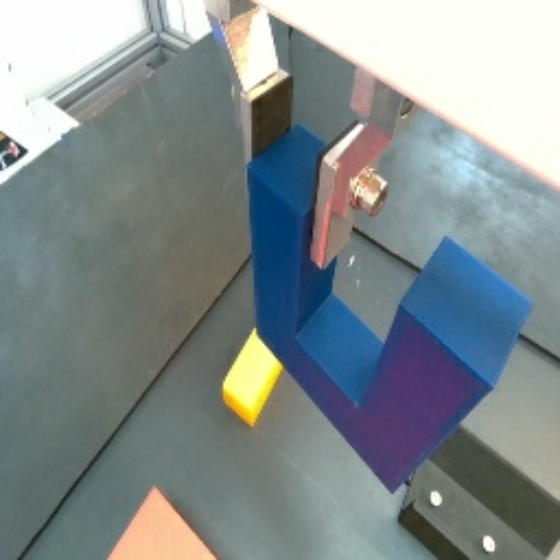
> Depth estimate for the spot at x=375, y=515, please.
Approx. 0.333 m
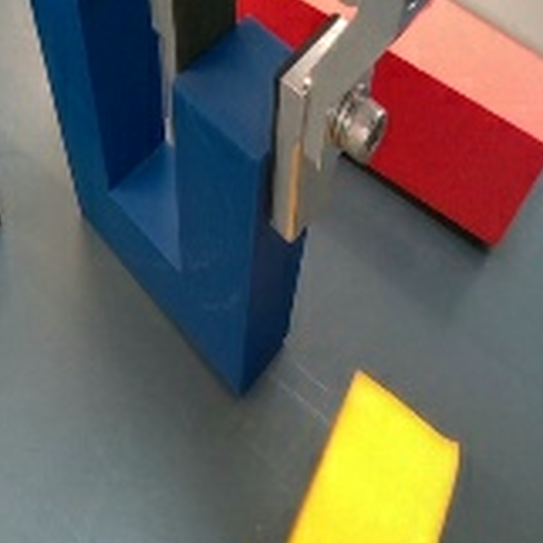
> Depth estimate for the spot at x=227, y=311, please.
Approx. 0.185 m
